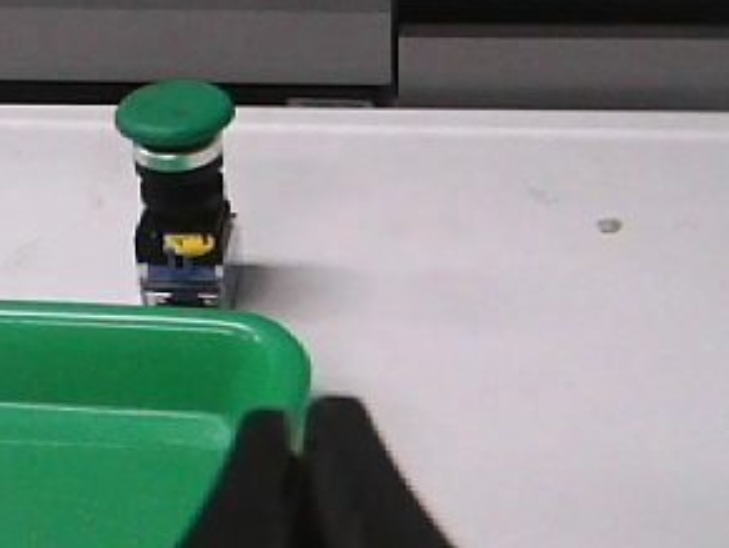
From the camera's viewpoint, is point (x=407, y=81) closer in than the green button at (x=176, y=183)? No
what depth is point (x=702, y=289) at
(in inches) 17.2 inches
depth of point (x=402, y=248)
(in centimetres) 46.0 centimetres
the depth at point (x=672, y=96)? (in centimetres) 54.6 centimetres
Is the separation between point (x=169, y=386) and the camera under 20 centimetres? No
